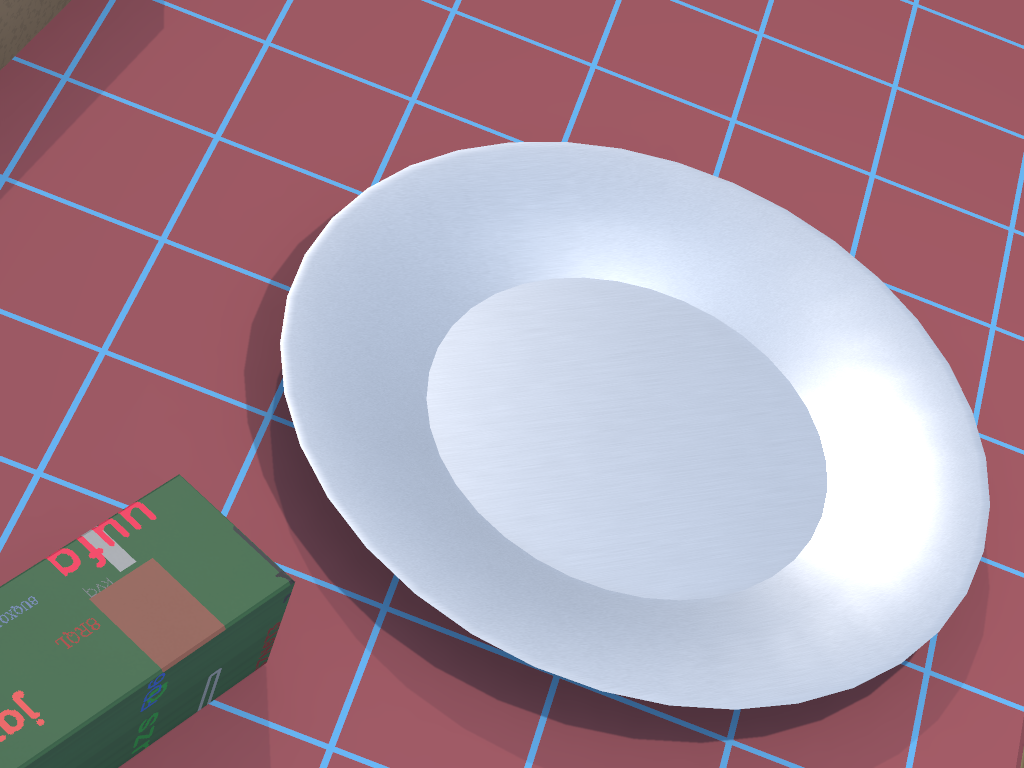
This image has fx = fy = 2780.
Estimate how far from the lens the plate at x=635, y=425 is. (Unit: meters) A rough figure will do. About 0.84 m
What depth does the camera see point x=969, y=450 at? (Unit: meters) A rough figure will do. About 0.86 m
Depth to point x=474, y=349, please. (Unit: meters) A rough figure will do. About 0.85 m
